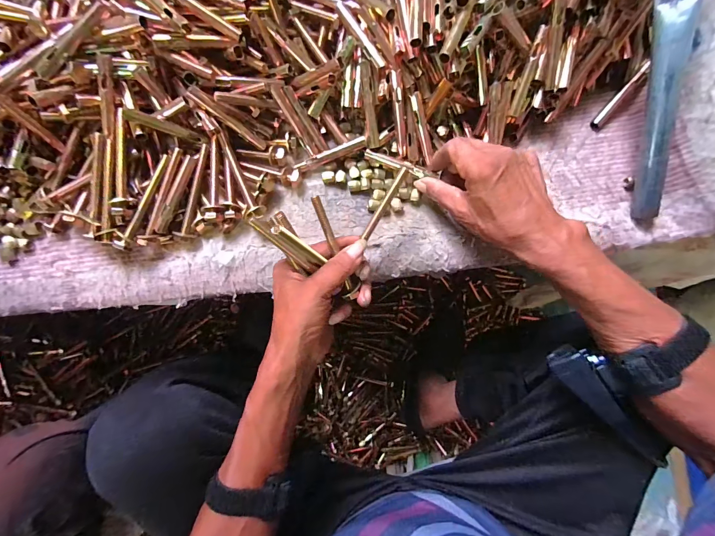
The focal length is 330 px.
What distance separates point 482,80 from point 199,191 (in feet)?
1.06

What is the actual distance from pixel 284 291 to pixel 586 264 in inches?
10.08

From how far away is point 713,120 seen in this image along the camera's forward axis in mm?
321

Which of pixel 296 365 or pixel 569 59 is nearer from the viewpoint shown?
pixel 296 365

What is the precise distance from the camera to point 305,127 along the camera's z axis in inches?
14.14

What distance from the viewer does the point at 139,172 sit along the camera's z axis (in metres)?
0.37

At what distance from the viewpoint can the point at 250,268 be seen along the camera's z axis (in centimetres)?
35.5

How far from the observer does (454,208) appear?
0.32 metres

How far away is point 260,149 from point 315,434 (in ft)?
2.14

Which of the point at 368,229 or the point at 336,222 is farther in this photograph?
the point at 336,222

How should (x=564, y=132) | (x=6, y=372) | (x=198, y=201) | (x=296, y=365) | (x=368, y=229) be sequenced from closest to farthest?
(x=296, y=365) → (x=368, y=229) → (x=198, y=201) → (x=564, y=132) → (x=6, y=372)

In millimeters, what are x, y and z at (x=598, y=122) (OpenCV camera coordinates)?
(279, -169, 381)

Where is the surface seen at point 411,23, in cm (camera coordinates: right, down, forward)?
(5.1, -23.0, 30.9)

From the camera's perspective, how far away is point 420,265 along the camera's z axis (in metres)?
0.36

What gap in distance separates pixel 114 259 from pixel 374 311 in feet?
1.54

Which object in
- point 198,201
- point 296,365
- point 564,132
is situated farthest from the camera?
point 564,132

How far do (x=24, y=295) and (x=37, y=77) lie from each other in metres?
0.22

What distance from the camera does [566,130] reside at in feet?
1.28

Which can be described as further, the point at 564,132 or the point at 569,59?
the point at 564,132

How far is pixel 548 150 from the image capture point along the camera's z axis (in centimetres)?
38.7

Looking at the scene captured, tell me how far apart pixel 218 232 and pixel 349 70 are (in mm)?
220

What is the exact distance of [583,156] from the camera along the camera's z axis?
0.38 metres

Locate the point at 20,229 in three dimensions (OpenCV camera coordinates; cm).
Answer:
(-35.9, -4.1, 35.0)
